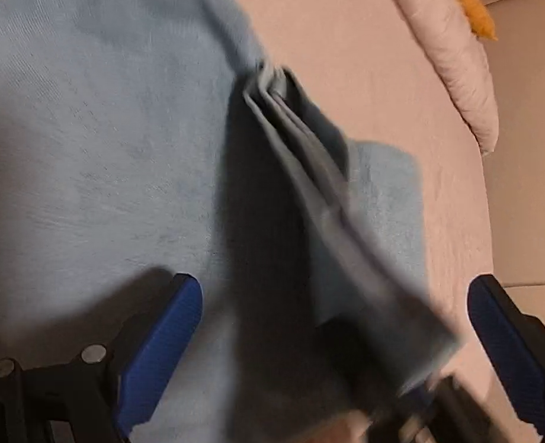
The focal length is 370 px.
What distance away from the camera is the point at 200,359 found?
0.135m

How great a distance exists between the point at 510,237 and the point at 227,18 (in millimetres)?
1212

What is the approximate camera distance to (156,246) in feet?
0.419

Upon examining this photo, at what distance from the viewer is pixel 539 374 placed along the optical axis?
0.193ft

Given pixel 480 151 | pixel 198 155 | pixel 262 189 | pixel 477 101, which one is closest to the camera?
pixel 198 155

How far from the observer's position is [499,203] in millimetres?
1074

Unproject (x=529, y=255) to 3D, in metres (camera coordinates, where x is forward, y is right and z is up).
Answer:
(0.972, 0.827, -0.136)

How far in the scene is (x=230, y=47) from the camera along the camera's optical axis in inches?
5.62

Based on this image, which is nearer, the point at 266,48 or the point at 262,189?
the point at 262,189

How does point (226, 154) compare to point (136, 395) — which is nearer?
point (136, 395)

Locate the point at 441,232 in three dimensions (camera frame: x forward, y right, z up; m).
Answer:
(0.429, 0.214, -0.017)

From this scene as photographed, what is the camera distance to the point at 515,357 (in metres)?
0.070

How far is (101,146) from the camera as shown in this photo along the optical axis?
4.34 inches

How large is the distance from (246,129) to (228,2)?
0.057 meters

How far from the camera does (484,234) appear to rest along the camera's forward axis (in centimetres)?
68.0

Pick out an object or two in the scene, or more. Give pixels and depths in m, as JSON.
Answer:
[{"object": "pants", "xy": [43, 102], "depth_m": 0.099}]

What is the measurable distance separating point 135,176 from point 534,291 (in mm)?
1230

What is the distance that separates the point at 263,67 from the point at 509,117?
1.294 meters
